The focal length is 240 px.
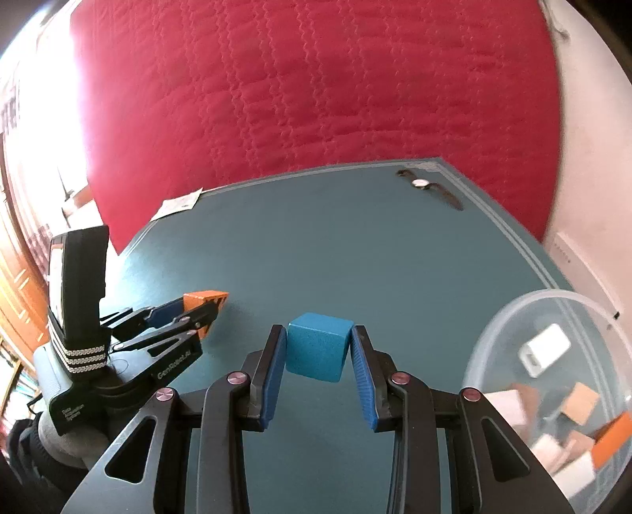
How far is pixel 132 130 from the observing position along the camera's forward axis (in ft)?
1.651

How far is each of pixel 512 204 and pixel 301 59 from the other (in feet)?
2.375

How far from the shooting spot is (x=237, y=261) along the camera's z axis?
322 mm

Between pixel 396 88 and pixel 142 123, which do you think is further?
pixel 142 123

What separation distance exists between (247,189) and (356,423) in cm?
52.4

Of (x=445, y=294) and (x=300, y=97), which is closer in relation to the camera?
(x=445, y=294)

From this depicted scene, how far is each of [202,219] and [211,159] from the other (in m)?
0.231

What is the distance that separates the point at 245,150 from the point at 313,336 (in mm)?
589

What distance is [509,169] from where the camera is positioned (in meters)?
0.505

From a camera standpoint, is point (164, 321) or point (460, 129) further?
point (460, 129)

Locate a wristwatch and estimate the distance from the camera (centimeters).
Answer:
(429, 188), 39.7 centimeters

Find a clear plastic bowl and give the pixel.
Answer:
(510, 320)

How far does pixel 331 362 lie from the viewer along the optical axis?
11.5cm

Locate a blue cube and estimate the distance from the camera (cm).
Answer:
(318, 345), 11.5 cm

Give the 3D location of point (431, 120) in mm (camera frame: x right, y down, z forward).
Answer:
(281, -366, 474)

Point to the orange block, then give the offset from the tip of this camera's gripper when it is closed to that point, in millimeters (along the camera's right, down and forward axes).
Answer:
[204, 297], offset (-109, -9, 85)

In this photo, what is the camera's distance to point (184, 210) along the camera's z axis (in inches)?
20.70

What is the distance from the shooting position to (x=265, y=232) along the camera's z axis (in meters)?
0.369

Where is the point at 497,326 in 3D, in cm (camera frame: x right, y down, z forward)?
(13.5, 4.3, 14.2)

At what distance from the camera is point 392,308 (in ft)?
0.721

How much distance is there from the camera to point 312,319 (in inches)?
4.91
